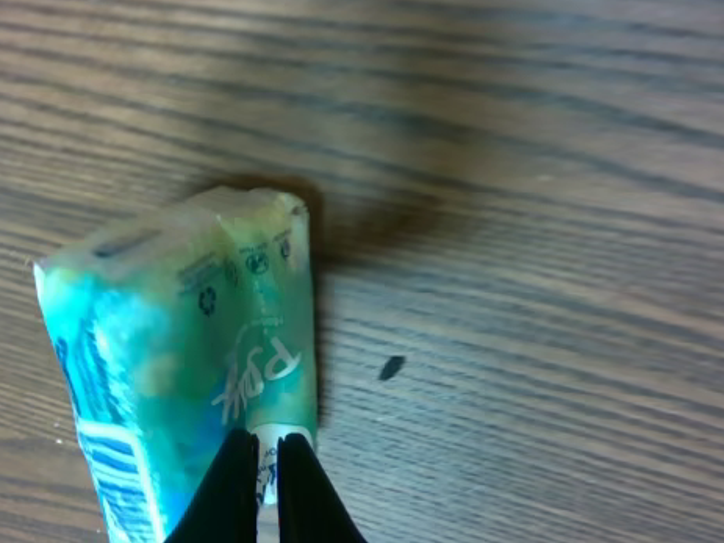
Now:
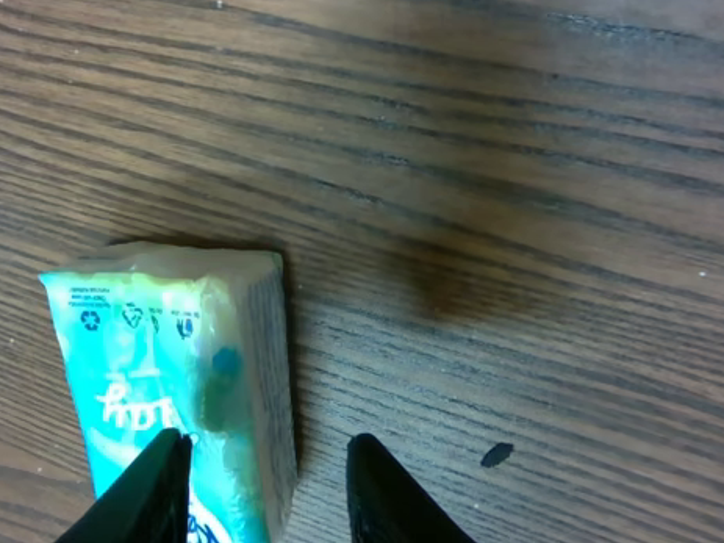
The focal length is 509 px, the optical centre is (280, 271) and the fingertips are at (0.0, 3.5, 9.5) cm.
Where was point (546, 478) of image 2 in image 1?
[437, 385]
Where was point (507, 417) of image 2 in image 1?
[396, 330]
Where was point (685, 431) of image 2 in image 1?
[547, 327]
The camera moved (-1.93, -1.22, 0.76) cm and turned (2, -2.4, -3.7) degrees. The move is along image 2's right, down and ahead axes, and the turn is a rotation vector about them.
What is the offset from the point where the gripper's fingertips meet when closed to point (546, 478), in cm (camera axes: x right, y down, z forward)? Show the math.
Same point in image 1: (437, 385)
Lens distortion: small
Corrected for the turn = (437, 385) rotated by (-2, 2.4, 3.7) degrees = (454, 416)
Shift in x = 454 - 546 = -92 px
Pixels from centre = 454 - 280 = 174 px
Depth = (focal length * move right - pixels from centre * move ahead) / shift = (509 * (-1.93) - 174 * 0.76) / (-92) = (-982.37 - 132.24) / (-92) = -1114.61 / (-92) = 12.1 cm
Right of the camera = (x - centre x) * depth / focal length = (546 - 280) * 12.1 / 509 = 6.3 cm
Down from the camera = (y - centre y) * depth / focal length = (478 - 271) * 12.1 / 509 = 4.9 cm
Offset = (right, down, depth) - fingertips = (6.3, 4.9, 12.1) - (0.0, 3.5, 9.5) = (6.3, 1.4, 2.6) cm
Would the fingertips close on that exact spot? no
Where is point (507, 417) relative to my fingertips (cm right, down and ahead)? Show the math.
Same point in image 1: (396, 330)
Lens distortion: small
Corrected for the turn = (396, 330) rotated by (-2, 2.4, 3.7) degrees = (415, 357)
Shift in x = 415 - 507 = -92 px
Pixels from centre = 415 - 280 = 135 px
Depth = (focal length * move right - pixels from centre * move ahead) / shift = (509 * (-1.93) - 135 * 0.76) / (-92) = (-982.37 - 102.6) / (-92) = -1084.97 / (-92) = 11.8 cm
Right of the camera = (x - centre x) * depth / focal length = (507 - 280) * 11.8 / 509 = 5.3 cm
Down from the camera = (y - centre y) * depth / focal length = (417 - 271) * 11.8 / 509 = 3.4 cm
Offset = (right, down, depth) - fingertips = (5.3, 3.4, 11.8) - (0.0, 3.5, 9.5) = (5.3, -0.1, 2.3) cm
Would the fingertips close on that exact spot? no
